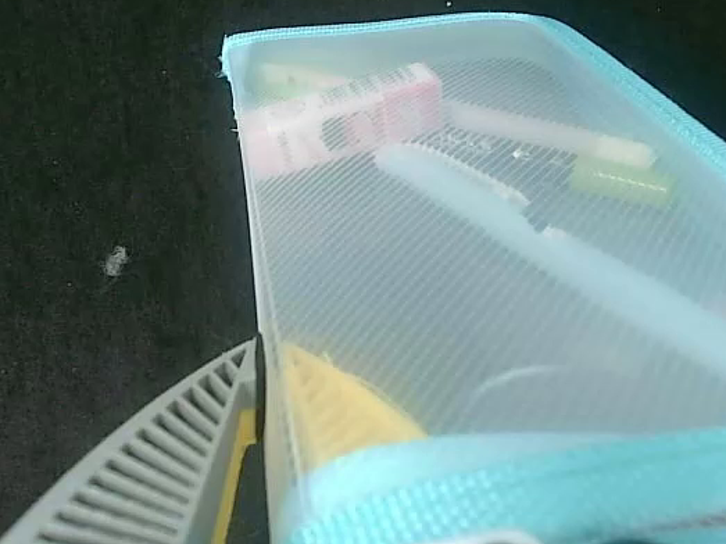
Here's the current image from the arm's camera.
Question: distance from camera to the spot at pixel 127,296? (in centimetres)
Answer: 23.9

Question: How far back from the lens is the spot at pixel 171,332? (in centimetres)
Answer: 24.3

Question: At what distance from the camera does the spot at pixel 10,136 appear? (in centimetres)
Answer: 22.5

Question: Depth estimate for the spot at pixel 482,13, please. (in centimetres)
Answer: 23.3

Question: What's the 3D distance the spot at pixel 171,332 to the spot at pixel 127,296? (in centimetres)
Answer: 2.2

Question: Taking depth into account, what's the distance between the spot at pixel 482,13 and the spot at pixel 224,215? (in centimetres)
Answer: 12.1

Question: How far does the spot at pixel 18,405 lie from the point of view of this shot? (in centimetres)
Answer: 24.3

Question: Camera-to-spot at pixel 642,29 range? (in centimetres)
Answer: 24.2

